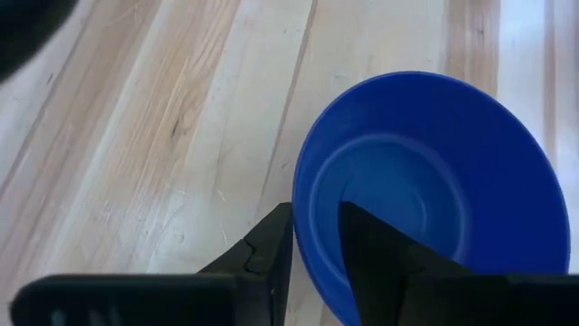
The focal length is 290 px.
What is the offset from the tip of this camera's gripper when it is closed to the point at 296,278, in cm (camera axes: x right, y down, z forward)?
(-0.8, 4.0, 4.4)

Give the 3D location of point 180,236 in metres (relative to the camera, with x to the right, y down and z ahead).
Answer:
(-0.057, 0.036, 0.150)

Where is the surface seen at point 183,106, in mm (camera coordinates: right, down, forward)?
(-62, -34, 167)

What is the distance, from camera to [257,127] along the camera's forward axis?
6.73 inches

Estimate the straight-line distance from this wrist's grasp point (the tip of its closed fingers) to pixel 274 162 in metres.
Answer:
0.065

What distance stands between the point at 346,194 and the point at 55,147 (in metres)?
0.154

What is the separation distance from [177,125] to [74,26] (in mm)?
86

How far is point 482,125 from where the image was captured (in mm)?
133

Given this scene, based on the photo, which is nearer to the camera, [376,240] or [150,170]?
[376,240]

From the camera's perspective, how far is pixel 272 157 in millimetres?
168

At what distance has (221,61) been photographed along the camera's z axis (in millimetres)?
178

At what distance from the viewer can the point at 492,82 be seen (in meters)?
0.206

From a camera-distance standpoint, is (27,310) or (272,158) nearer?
(27,310)

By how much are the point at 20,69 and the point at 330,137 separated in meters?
0.172

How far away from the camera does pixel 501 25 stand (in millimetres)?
220

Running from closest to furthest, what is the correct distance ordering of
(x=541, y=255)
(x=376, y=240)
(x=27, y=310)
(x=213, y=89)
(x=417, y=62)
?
(x=27, y=310) → (x=376, y=240) → (x=541, y=255) → (x=213, y=89) → (x=417, y=62)

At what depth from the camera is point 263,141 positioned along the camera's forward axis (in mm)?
170

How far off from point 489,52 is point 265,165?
0.610 feet

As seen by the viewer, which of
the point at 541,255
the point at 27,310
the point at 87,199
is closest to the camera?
the point at 27,310

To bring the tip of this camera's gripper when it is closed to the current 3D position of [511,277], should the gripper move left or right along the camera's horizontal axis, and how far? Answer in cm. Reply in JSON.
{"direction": "right", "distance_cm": 1.7}

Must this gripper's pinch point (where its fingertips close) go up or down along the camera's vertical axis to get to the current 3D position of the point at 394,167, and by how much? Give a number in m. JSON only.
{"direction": "up", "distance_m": 0.019}

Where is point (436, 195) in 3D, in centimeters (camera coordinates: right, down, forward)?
(7.4, 1.5, 14.8)

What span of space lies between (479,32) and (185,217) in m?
0.241

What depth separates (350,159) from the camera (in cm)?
15.1

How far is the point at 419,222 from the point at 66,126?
19.2 cm

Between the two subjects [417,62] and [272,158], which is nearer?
[272,158]

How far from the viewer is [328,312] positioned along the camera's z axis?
0.152 metres
